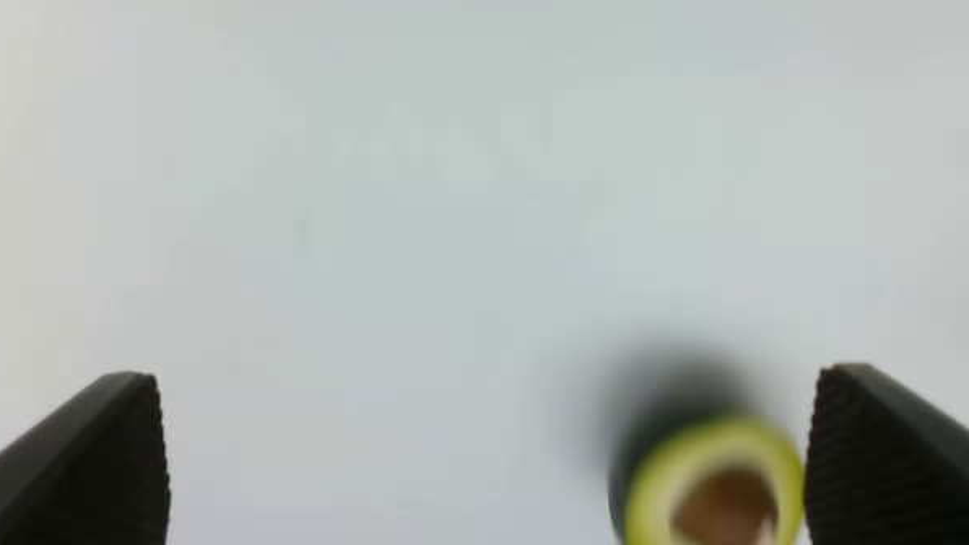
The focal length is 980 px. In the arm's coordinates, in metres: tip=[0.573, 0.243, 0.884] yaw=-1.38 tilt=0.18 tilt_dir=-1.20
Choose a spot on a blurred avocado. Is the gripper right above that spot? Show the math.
Blurred avocado: pixel (709, 497)
Spot straight below the gripper: (366, 65)
Gap right in the image ≈ 0.095 m
Gap up in the image ≈ -0.129 m
Image right, in the arm's axes = (cos(yaw), sin(yaw)) = (cos(-1.38), sin(-1.38)) = (0.190, -0.982)
Image up, in the arm's axes = (-sin(yaw), cos(yaw)) = (0.982, 0.190)
Move = gap right × image right + gap up × image up = 0.095 × (0.190, -0.982) + (-0.129) × (0.982, 0.190) = (-0.109, -0.118) m
Target = tip + move = (0.573, 0.243) + (-0.109, -0.118) = (0.464, 0.125) m
Distance to move = √((-0.109)² + (-0.118)²) = 0.161 m
Lined up (within 0.02 m)? 0.161 ≥ 0.02, so no
